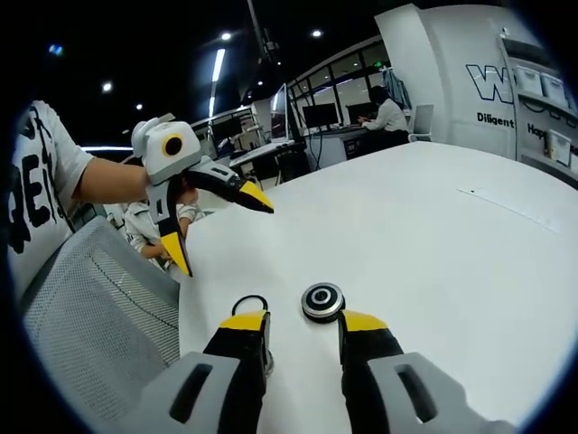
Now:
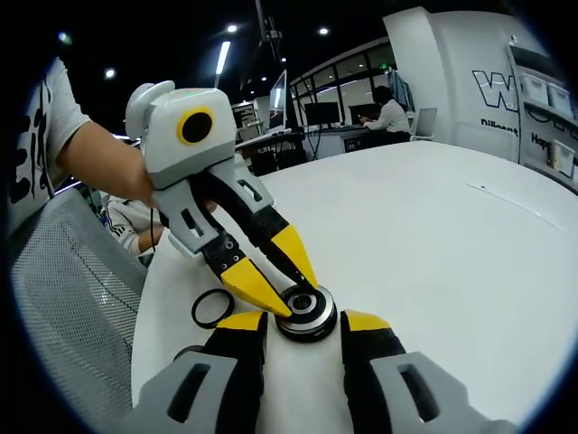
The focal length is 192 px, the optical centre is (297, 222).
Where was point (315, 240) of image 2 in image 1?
[323, 250]
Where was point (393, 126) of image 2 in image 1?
[391, 125]
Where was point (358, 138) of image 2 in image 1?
[357, 139]
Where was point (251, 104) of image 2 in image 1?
[249, 108]
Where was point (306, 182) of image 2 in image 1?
[311, 193]
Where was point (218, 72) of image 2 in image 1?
[214, 80]
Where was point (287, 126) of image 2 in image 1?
[290, 137]
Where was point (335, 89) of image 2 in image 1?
[331, 88]
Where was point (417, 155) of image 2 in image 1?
[413, 160]
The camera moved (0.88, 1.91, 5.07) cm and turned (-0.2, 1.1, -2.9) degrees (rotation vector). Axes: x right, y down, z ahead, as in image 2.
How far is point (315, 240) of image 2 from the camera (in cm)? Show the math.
Same point in image 1: (323, 250)
Lens distortion: small
With the camera's turn undone = (323, 250) rotated by (0.2, -1.1, 2.9) degrees = (318, 250)
Shift in y = 250 - 240 = 10 px
Pixels from centre = 250 - 222 = 28 px
Depth = (focal length × move down - pixels from centre × move ahead) / shift = (192 × 1.91 - 28 × 5.07) / 10 = (366.72 - 141.96) / 10 = 224.76 / 10 = 22.5 cm
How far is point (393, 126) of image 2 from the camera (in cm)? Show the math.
Same point in image 1: (391, 125)
Lens distortion: too large to triangulate
Estimated depth ≈ 162.4 cm
